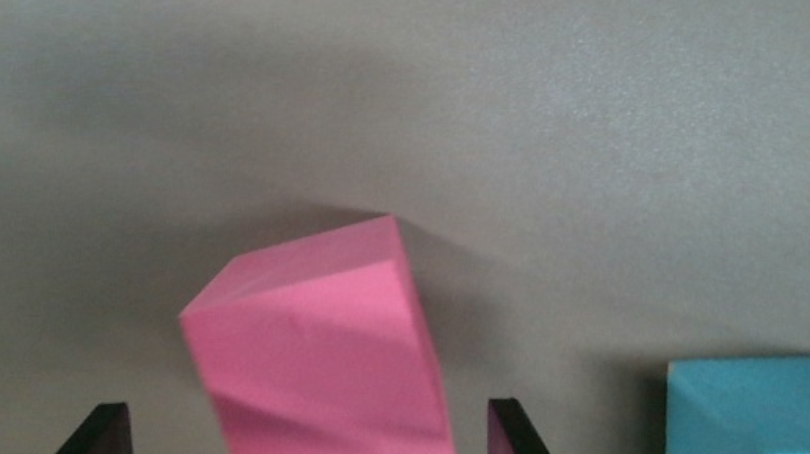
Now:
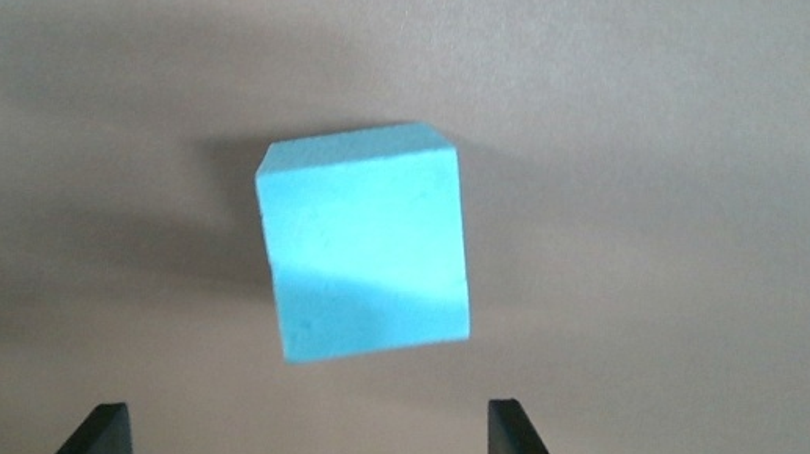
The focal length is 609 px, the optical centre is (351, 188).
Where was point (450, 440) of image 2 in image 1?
out of view
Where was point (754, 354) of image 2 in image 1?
out of view
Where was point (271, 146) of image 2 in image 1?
[685, 368]
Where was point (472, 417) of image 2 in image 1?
out of view
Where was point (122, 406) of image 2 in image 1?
on the gripper
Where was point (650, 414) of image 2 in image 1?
out of view
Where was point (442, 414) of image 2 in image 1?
out of view
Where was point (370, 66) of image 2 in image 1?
[798, 293]
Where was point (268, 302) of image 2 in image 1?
out of view
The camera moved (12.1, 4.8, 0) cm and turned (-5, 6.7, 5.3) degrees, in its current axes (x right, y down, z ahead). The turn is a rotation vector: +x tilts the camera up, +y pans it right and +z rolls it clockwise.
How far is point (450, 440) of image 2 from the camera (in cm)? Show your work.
In image 1: out of view, so can't triangulate
Depth by eye ≈ 26.1 cm
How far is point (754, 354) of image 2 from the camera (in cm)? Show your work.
In image 1: out of view, so can't triangulate
Depth by eye ≈ 26.1 cm
